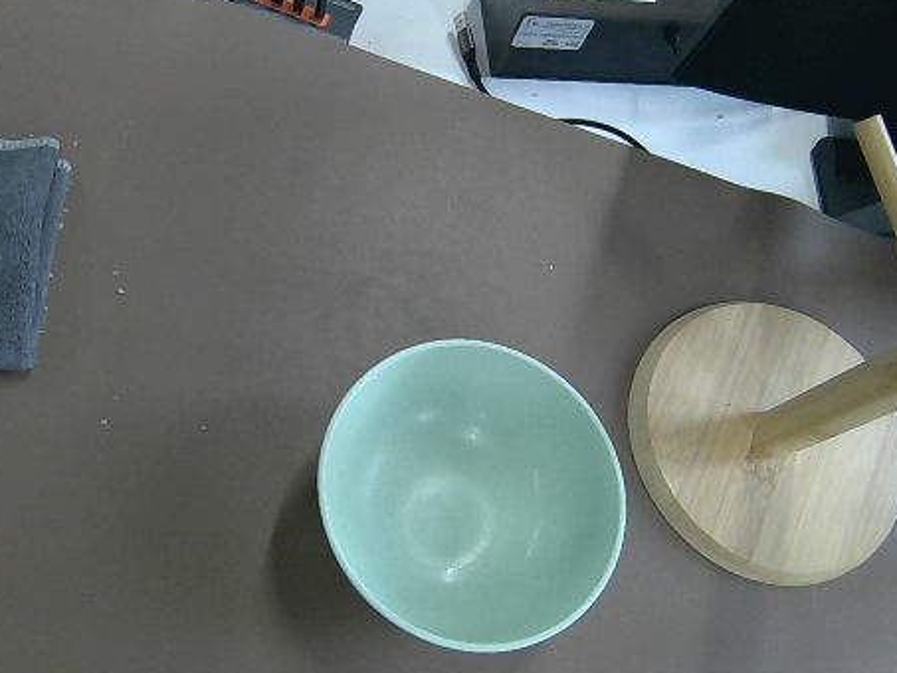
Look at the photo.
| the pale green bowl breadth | 133 mm |
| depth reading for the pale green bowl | 434 mm |
